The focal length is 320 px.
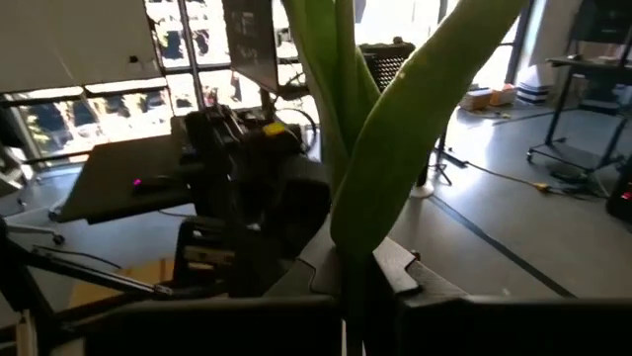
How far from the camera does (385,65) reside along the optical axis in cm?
236.1

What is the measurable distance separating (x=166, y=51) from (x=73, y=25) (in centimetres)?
79.4

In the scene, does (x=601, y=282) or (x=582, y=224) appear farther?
(x=582, y=224)

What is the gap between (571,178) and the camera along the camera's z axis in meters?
2.843

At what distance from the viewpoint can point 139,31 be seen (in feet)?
8.834

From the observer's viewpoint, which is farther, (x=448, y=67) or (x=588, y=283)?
(x=588, y=283)

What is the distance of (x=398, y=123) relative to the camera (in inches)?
2.83

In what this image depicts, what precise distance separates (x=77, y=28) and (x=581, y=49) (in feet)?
13.778

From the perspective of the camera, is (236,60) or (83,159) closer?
(236,60)

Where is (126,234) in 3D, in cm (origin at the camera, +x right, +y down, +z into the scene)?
(-139.8, 40.3, 226.6)

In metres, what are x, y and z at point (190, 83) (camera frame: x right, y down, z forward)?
(-1.374, -0.983, 3.301)

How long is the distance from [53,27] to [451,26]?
10.992 ft

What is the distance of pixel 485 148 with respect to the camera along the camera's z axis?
3.584 m

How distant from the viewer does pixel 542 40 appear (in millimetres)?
4573

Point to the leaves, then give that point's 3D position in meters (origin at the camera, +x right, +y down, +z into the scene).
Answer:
[415, 129], at (0.021, -0.011, 0.072)

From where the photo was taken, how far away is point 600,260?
2.006 meters

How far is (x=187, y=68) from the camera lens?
3.248m

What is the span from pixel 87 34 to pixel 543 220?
386.1 centimetres
